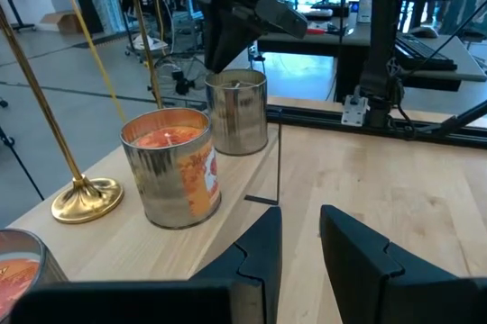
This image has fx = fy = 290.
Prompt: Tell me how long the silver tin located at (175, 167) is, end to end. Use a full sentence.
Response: A ruler laid along the silver tin located at (175, 167) would read about 114 millimeters.

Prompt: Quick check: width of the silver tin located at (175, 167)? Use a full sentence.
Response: The physical width of the silver tin located at (175, 167) comes out to 70 millimeters.

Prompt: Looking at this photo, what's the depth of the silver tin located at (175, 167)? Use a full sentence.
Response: The distance between the camera and the silver tin located at (175, 167) comes out to 233 millimeters.

